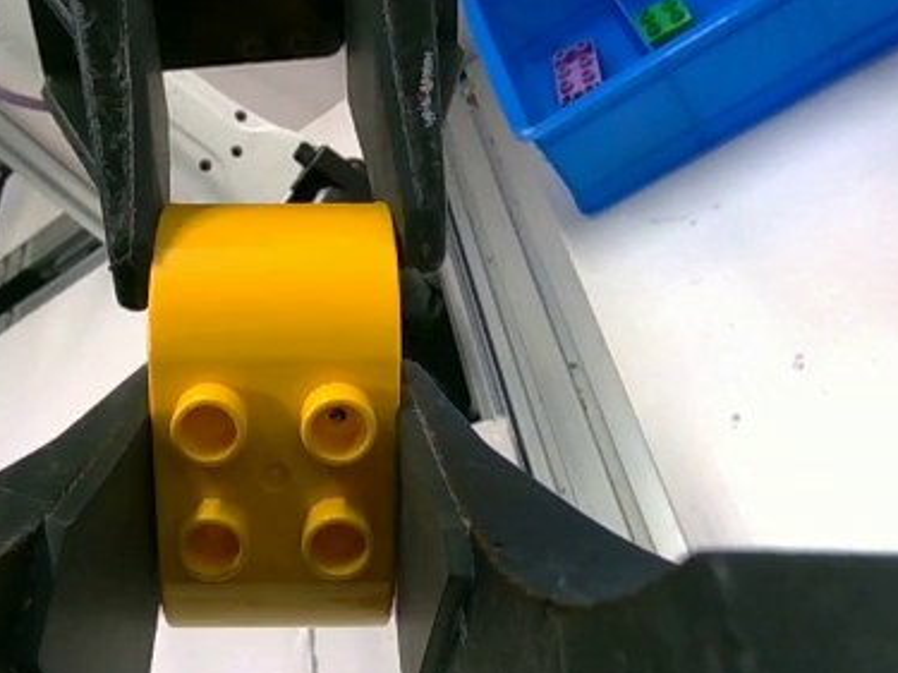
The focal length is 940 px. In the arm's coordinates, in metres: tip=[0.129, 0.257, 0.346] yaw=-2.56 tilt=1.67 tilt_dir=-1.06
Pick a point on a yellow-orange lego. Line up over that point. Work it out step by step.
Yellow-orange lego: pixel (274, 300)
Going straight down, the gripper lands at: (281, 380)
Error right in the picture ≈ 0.018 m
Error up in the picture ≈ -0.012 m, ignoring height (the point only appears above the landing spot because of the viewpoint)
Picture right, in the arm's axes = (cos(yaw), sin(yaw)) = (cos(-2.56), sin(-2.56)) = (-0.836, -0.549)
Picture up, in the arm's axes = (-sin(yaw), cos(yaw)) = (0.549, -0.836)
Move = error right × picture right + error up × picture up = 0.018 × (-0.836, -0.549) + (-0.012) × (0.549, -0.836) = (-0.022, 0.000) m
New position = tip + move = (0.129, 0.257) + (-0.022, 0.000) = (0.107, 0.257) m
Distance to move = √((-0.022)² + 0.000²) = 0.022 m
Lined up before moving (within 0.02 m)? 0.022 ≥ 0.02, so no
